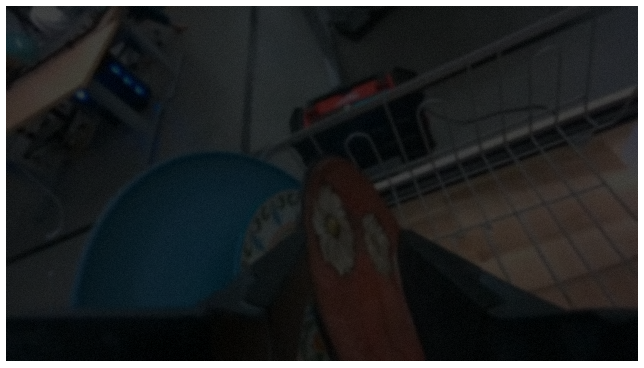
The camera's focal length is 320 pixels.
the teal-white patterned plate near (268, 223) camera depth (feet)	0.8
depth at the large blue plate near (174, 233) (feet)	0.7
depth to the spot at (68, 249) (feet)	7.2
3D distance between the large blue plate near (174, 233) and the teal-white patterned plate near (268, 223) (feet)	0.2
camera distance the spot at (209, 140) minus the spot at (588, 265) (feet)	6.2
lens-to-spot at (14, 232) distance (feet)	8.7
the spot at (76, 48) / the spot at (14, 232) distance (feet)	5.5
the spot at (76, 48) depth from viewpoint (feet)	7.0
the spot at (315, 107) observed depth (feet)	4.1
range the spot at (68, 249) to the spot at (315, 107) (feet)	6.9
